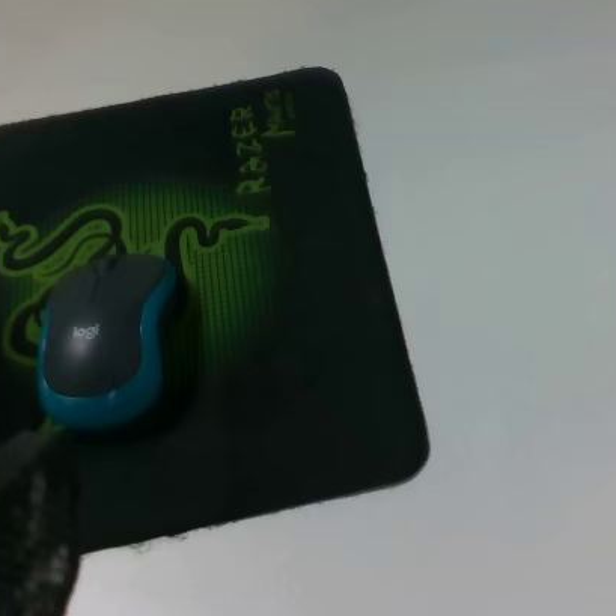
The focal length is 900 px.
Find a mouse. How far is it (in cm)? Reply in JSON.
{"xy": [109, 308], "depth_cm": 40.4}
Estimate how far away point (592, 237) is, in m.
0.449
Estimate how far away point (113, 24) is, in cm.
59.3
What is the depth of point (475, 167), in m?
0.485
